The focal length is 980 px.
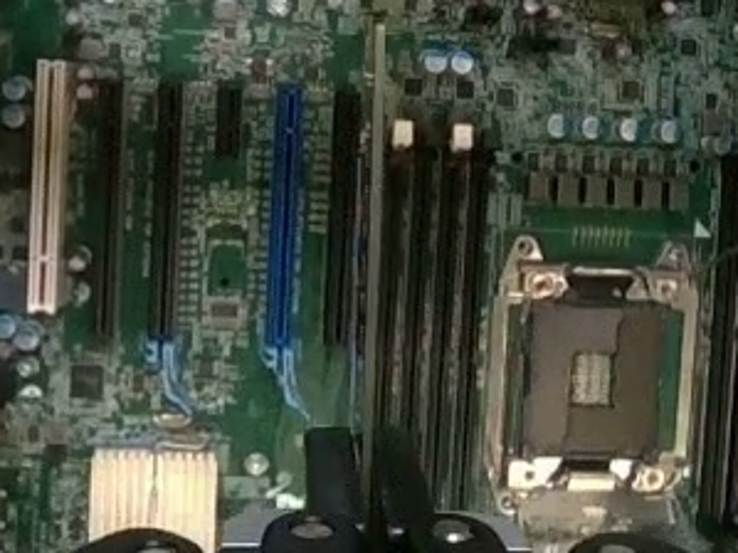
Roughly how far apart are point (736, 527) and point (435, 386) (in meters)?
0.125

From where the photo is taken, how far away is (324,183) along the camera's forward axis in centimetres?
34.5

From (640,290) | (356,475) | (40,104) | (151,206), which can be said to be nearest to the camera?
(356,475)

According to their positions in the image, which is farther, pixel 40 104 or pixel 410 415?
pixel 410 415

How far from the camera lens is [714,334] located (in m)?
0.373

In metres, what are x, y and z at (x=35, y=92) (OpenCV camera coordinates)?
(-0.113, -0.062, 0.316)

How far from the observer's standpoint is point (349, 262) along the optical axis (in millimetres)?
350

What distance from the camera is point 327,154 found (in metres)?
0.344

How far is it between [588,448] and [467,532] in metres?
0.267

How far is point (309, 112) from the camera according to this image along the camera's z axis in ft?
1.119

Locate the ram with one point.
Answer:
[376, 208]

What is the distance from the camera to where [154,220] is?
0.337m

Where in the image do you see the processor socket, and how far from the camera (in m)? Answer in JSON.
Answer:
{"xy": [581, 383], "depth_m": 0.368}

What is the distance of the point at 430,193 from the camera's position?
347 mm

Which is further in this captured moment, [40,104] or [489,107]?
[489,107]

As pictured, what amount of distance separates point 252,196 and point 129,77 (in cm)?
6.0

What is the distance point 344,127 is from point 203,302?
0.080 m

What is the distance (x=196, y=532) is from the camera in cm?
35.2

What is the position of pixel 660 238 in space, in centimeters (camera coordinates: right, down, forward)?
(10.6, -1.5, 36.6)
